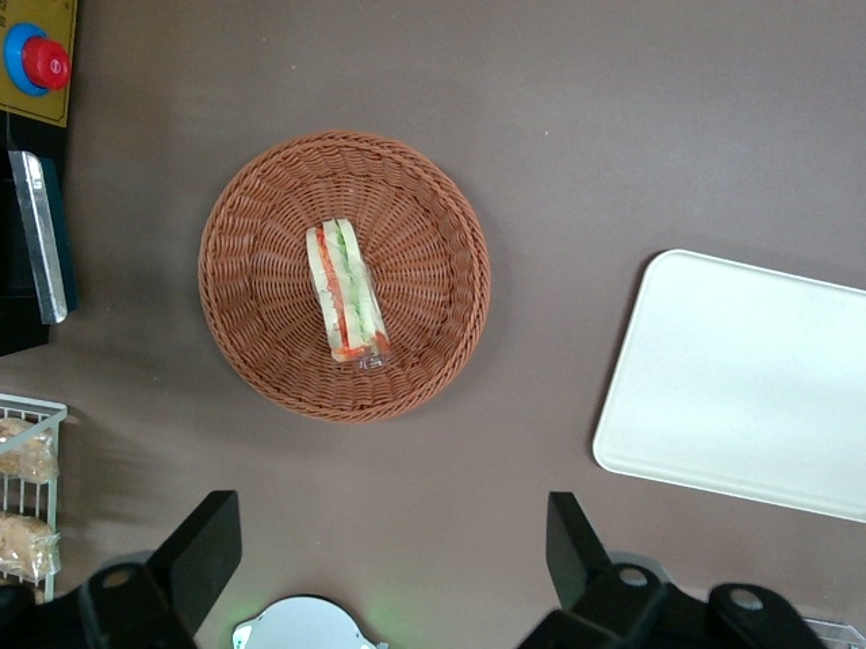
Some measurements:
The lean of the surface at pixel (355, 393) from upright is 42°.
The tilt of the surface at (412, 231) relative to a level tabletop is 4°.
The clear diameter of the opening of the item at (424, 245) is 10.8 inches.
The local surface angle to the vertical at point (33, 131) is 6°.
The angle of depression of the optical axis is 78°.
